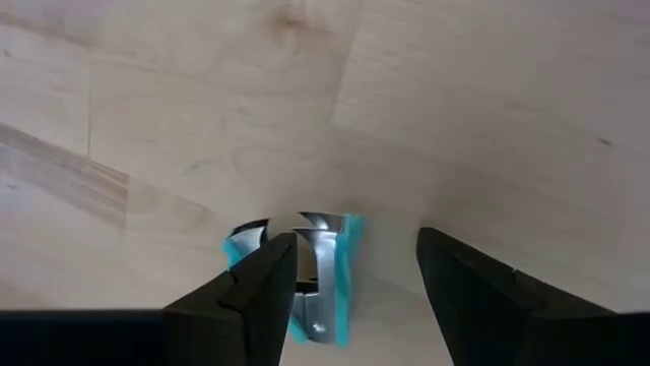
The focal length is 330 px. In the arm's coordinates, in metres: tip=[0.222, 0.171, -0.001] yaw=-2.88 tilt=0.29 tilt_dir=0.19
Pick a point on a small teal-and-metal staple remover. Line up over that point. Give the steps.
Small teal-and-metal staple remover: at (323, 266)
Going straight down, the gripper lands at: (355, 238)
Gap right in the image ≈ -0.009 m
Gap up in the image ≈ -0.008 m
Image right, in the arm's axes = (cos(yaw), sin(yaw)) = (cos(-2.88), sin(-2.88)) = (-0.966, -0.259)
Image up, in the arm's axes = (-sin(yaw), cos(yaw)) = (0.259, -0.966)
Move = gap right × image right + gap up × image up = -0.009 × (-0.966, -0.259) + (-0.008) × (0.259, -0.966) = (0.007, 0.010) m
New position = tip + move = (0.222, 0.171) + (0.007, 0.010) = (0.229, 0.181) m
Distance to move = √(0.007² + 0.010²) = 0.012 m
Lined up before moving (within 0.02 m)? 0.012 < 0.02, so yes
